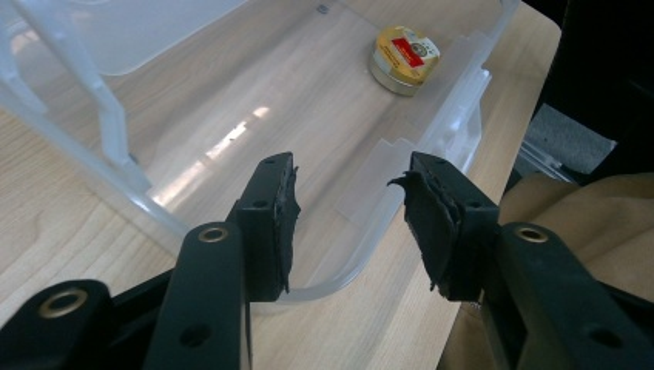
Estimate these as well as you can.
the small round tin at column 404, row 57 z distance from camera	0.310 meters.
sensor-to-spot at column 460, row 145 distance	0.226 meters.
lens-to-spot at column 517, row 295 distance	0.062 meters.
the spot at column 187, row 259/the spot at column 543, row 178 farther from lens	The spot at column 543, row 178.
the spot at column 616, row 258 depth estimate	0.228 meters.
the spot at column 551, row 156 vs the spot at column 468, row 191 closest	The spot at column 468, row 191.
